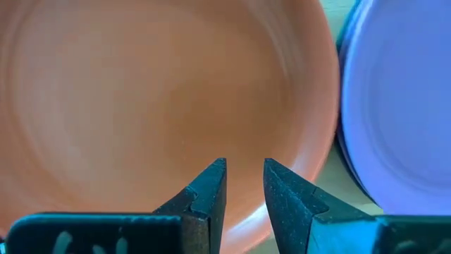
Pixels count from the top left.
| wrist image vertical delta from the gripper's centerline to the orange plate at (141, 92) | 2.9 centimeters up |
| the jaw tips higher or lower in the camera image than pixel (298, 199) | higher |
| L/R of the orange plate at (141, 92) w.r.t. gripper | left |
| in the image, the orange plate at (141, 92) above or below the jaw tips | above |
